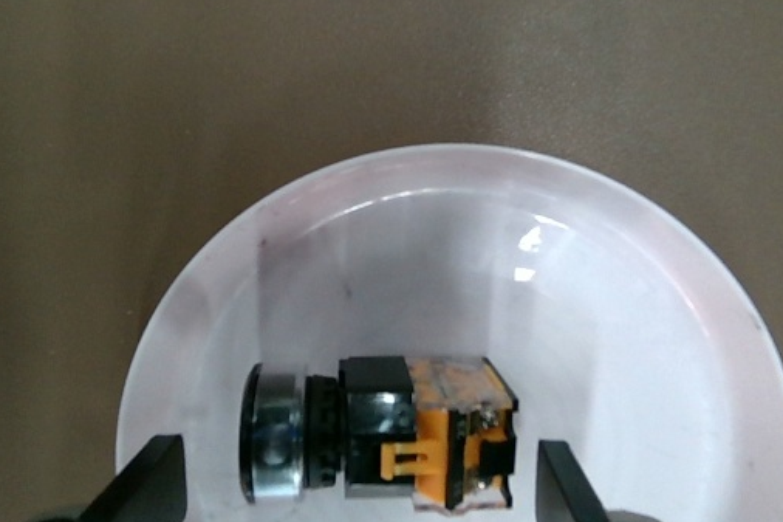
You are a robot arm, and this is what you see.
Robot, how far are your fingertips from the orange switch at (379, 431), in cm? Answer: 2.4 centimeters.
